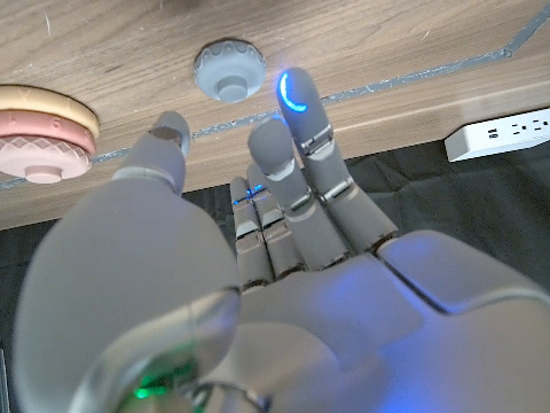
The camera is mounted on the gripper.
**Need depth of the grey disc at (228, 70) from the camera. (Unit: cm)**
Roughly 20.0 centimeters.

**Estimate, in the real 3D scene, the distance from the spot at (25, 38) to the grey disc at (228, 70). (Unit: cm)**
It comes to 13.4 centimeters.

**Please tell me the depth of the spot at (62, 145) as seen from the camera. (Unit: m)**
Its depth is about 0.215 meters.

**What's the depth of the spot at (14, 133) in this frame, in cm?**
The depth is 19.5 centimeters.

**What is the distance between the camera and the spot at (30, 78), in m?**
Around 0.191 meters.

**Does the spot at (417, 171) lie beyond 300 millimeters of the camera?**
yes

